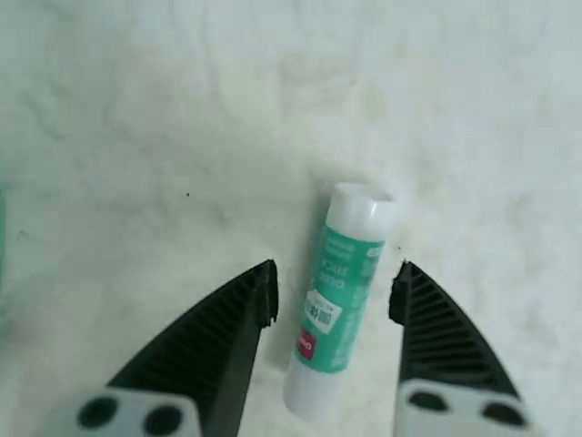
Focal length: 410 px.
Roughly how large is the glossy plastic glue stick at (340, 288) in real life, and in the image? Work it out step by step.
True size ≈ 8.7 cm
Edge pixels: (306, 419), (368, 186)
Size in the image = sqrt((368 - 306)^2 + (419 - 186)^2) = 241 px
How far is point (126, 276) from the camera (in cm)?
15.7
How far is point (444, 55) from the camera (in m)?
0.13
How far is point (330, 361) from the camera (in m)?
0.14
